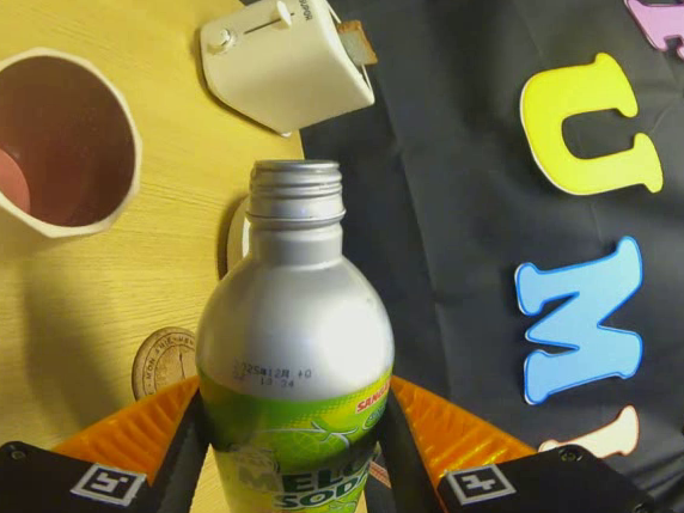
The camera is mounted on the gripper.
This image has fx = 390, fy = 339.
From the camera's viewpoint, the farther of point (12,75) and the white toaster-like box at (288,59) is the white toaster-like box at (288,59).
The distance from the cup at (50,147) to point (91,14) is 8 inches.
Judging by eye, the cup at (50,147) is 6 inches from the camera.
